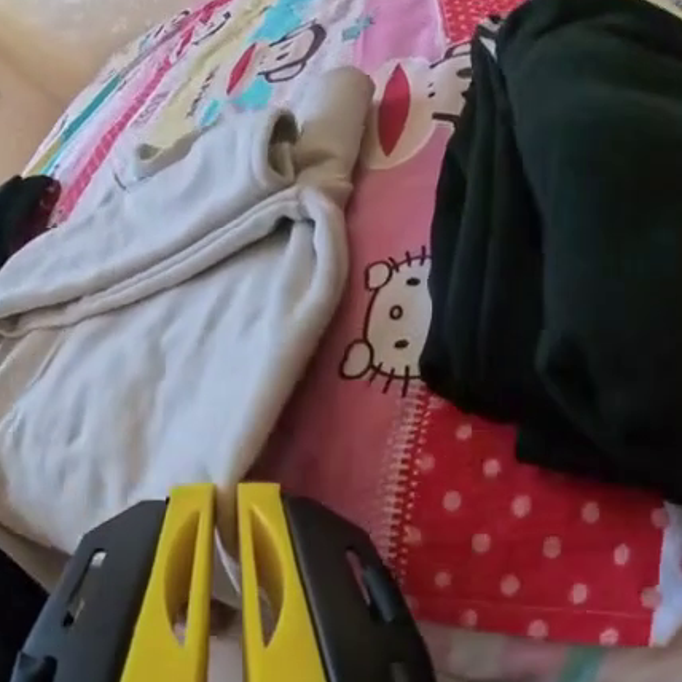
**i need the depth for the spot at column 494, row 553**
15.6 centimetres.

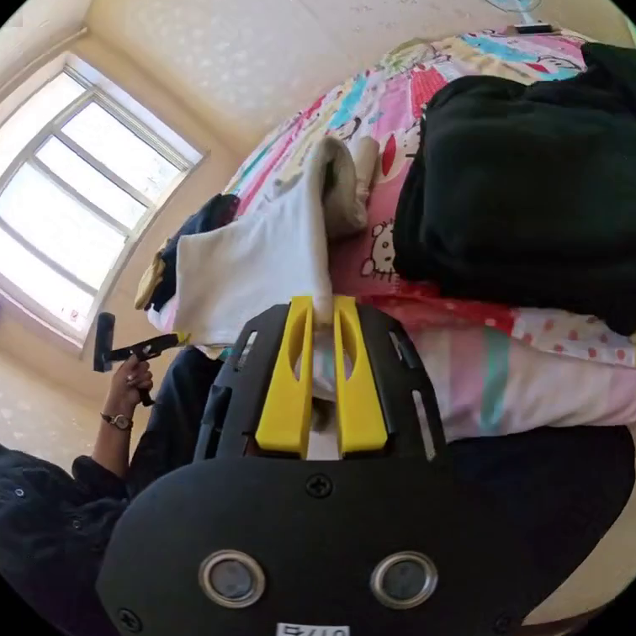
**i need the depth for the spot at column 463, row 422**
15.1 centimetres.

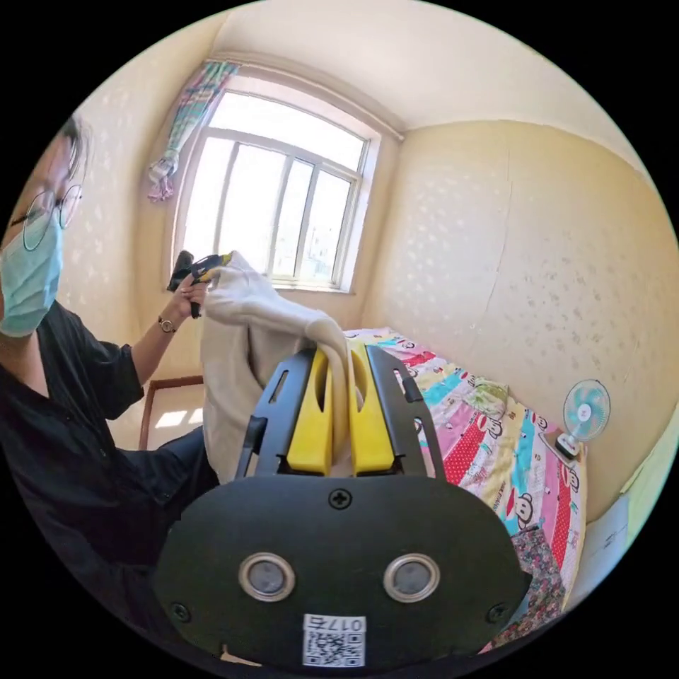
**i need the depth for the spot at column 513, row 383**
121.6 centimetres.

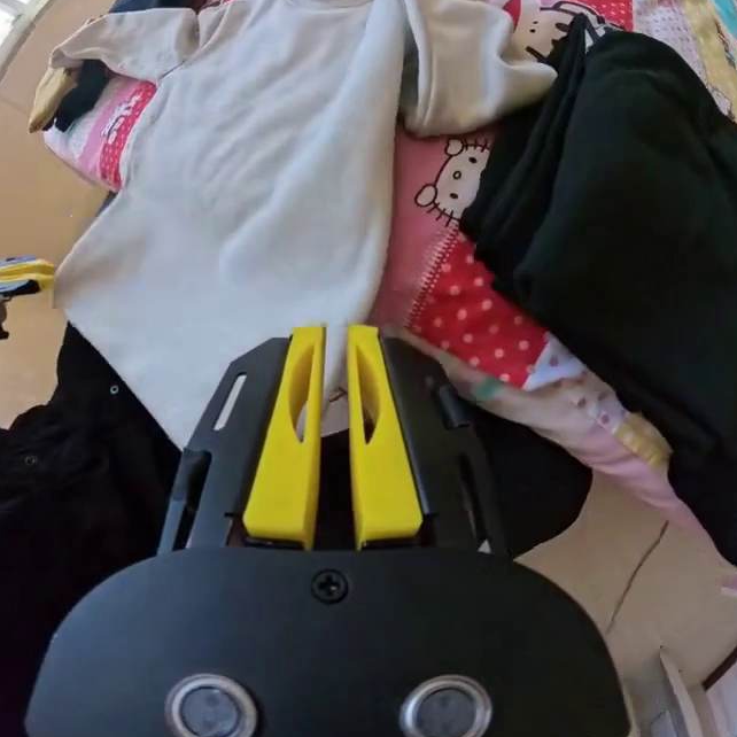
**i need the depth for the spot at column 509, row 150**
21.0 centimetres.

